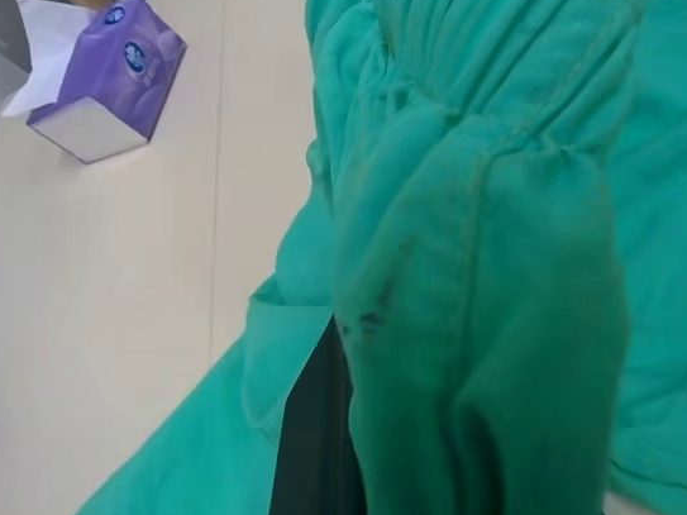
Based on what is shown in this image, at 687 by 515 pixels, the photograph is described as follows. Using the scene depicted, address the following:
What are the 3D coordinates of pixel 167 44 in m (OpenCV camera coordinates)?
(-0.164, -0.198, 0.457)

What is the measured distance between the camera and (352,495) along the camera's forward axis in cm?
6.2

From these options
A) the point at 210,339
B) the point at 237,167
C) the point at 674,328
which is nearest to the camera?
the point at 674,328

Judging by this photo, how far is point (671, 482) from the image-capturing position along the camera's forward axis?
0.467ft

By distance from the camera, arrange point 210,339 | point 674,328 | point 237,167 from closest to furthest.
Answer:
point 674,328
point 210,339
point 237,167

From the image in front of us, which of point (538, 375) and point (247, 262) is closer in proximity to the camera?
point (538, 375)

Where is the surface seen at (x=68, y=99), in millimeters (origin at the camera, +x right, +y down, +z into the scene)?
(-222, -128, 400)

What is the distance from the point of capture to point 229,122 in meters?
0.371

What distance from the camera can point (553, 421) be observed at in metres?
0.071

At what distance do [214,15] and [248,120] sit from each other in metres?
0.199

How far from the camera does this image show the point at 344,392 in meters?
0.070

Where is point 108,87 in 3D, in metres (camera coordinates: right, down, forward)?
(-0.193, -0.139, 0.404)

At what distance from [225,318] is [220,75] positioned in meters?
0.241

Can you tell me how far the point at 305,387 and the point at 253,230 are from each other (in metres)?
0.227

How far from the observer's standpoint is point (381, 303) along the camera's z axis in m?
0.070

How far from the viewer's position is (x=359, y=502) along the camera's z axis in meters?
0.063

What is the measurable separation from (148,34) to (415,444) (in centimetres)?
47.4

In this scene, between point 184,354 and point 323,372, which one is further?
point 184,354

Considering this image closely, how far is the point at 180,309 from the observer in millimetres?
296

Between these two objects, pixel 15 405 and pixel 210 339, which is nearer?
pixel 210 339

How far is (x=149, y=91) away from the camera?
0.435 m

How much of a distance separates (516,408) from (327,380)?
1.07 inches

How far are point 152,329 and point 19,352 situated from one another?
16.0cm
